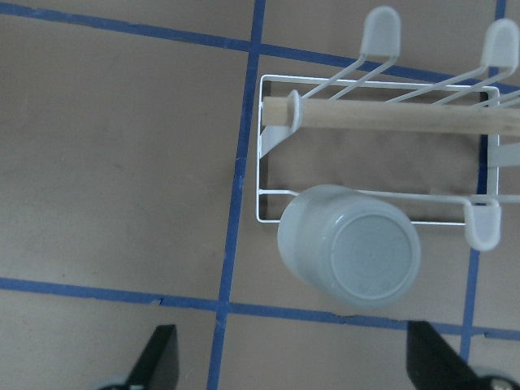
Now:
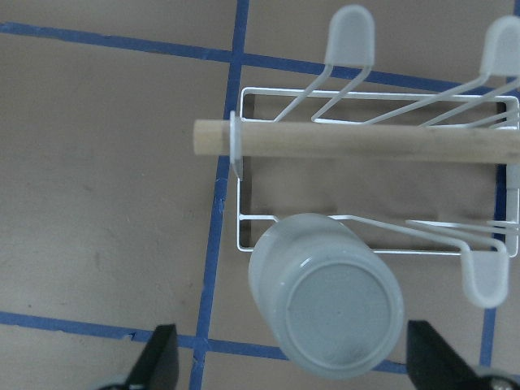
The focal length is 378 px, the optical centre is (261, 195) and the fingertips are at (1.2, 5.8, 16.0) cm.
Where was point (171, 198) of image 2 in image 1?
[195, 175]
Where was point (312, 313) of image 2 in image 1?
[350, 256]
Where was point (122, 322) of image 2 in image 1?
[150, 289]
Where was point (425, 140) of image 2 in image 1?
[444, 115]
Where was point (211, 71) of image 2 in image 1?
[231, 59]
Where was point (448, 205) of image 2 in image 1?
[439, 181]
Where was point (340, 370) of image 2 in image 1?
[372, 300]
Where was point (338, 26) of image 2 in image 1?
[372, 23]
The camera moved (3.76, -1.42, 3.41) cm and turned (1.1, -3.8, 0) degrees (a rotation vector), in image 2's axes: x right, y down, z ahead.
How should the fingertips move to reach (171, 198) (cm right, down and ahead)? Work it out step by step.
Match in image 1: (195, 175)
Lens distortion: small
Corrected for the turn = (195, 175) rotated by (-1.1, 3.8, 0) degrees = (221, 182)
Disparity in x = 221 − 171 = 50 px
Pixels from centre = 221 − 261 = -40 px
Depth = (focal length × move right − pixels from centre × move ahead) ÷ disparity = (378 × 3.76 − (-40) × 3.41) ÷ 50 = (1421.28 − (-136.4)) ÷ 50 = 1557.68 ÷ 50 = 31.2 cm
Right of the camera = (x − centre x) × depth ÷ focal length = (171 − 261) × 31.2 ÷ 378 = -7.4 cm
Down from the camera = (y − centre y) × depth ÷ focal length = (198 − 195) × 31.2 ÷ 378 = 0.2 cm
From the fingertips = (right, down, depth) − fingertips = (-7.4, 0.2, 31.2) − (1.2, 5.8, 16.0) = (-8.6, -5.6, 15.2) cm
Between the fingers? no
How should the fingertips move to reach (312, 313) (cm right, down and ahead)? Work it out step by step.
Match in image 1: (350, 256)
Lens distortion: small
Corrected for the turn = (350, 256) rotated by (-1.1, 3.8, 0) degrees = (377, 265)
Disparity in x = 377 − 312 = 65 px
Pixels from centre = 377 − 261 = 116 px
Depth = (focal length × move right − pixels from centre × move ahead) ÷ disparity = (378 × 3.76 − 116 × 3.41) ÷ 65 = (1421.28 − 395.56) ÷ 65 = 1025.72 ÷ 65 = 15.8 cm
Right of the camera = (x − centre x) × depth ÷ focal length = (312 − 261) × 15.8 ÷ 378 = 2.1 cm
Down from the camera = (y − centre y) × depth ÷ focal length = (313 − 195) × 15.8 ÷ 378 = 4.9 cm
From the fingertips = (right, down, depth) − fingertips = (2.1, 4.9, 15.8) − (1.2, 5.8, 16.0) = (0.9, -0.9, -0.2) cm
Between the fingers? yes
